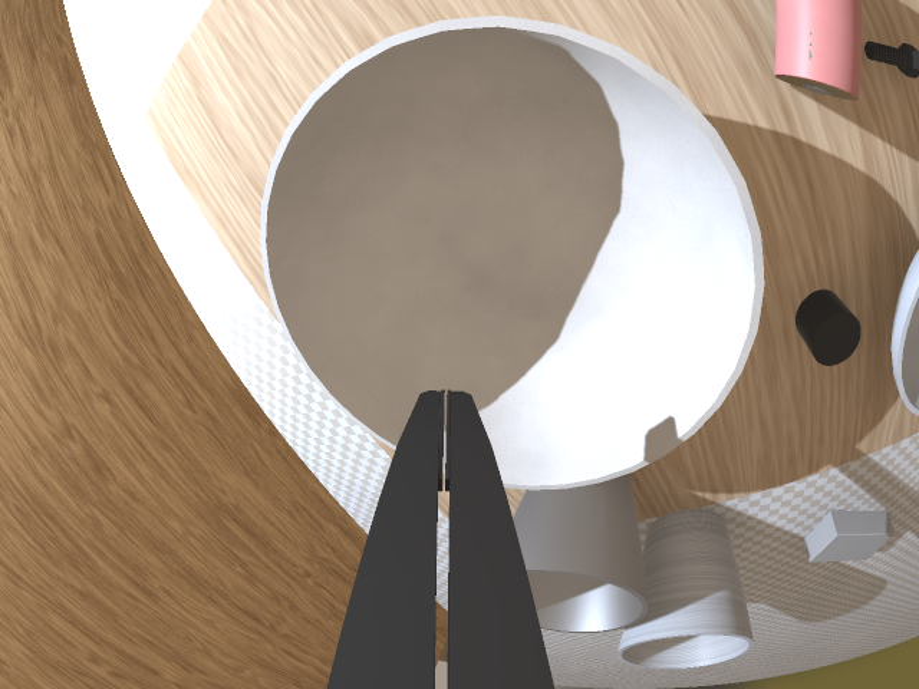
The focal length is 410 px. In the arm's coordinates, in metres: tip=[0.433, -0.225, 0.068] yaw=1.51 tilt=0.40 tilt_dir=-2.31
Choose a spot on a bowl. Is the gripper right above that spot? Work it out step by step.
Bowl: at (514, 246)
Spot straight below the gripper: (503, 284)
Error right in the picture ≈ 0.004 m
Error up in the picture ≈ 0.019 m
Picture right, in the arm's axes = (cos(yaw), sin(yaw)) = (cos(1.51), sin(1.51)) = (0.061, 0.998)
Picture up, in the arm's axes = (-sin(yaw), cos(yaw)) = (-0.998, 0.061)
Move = error right * picture right + error up * picture up = 0.004 * (0.061, 0.998) + 0.019 * (-0.998, 0.061) = (-0.019, 0.005) m
Goal = tip + move = (0.433, -0.225) + (-0.019, 0.005) = (0.414, -0.220) m
Length of the move = sqrt((-0.019)^2 + 0.005^2) = 0.01965 m
Lined up (within 0.02 m)? 0.01965 < 0.02, so yes
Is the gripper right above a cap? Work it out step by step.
Cap: at (827, 327)
Spot straight below the gripper: (503, 284)
Error right in the picture ≈ 0.145 m
Error up in the picture ≈ 0.024 m (measured parallel to the ground, though from here the point appears below the landing spot)
Picture right, in the arm's axes = (cos(yaw), sin(yaw)) = (cos(1.51), sin(1.51)) = (0.061, 0.998)
Picture up, in the arm's axes = (-sin(yaw), cos(yaw)) = (-0.998, 0.061)
Move = error right * picture right + error up * picture up = 0.145 * (0.061, 0.998) + 0.024 * (-0.998, 0.061) = (-0.015, 0.146) m
Goal = tip + move = (0.433, -0.225) + (-0.015, 0.146) = (0.418, -0.079) m
Length of the move = sqrt((-0.015)^2 + 0.146^2) = 0.147 m
Lined up (within 0.02 m)? 0.147 >= 0.02, so no
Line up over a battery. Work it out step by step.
Battery: at (809, 52)
Spot straight below the gripper: (503, 284)
Error right in the picture ≈ 0.097 m
Error up in the picture ≈ 0.120 m
Picture right, in the arm's axes = (cos(yaw), sin(yaw)) = (cos(1.51), sin(1.51)) = (0.061, 0.998)
Picture up, in the arm's axes = (-sin(yaw), cos(yaw)) = (-0.998, 0.061)
Move = error right * picture right + error up * picture up = 0.097 * (0.061, 0.998) + 0.120 * (-0.998, 0.061) = (-0.114, 0.104) m
Goal = tip + move = (0.433, -0.225) + (-0.114, 0.104) = (0.319, -0.121) m
Length of the move = sqrt((-0.114)^2 + 0.104^2) = 0.154 m
Lined up before moving (within 0.02 m)? 0.154 >= 0.02, so no
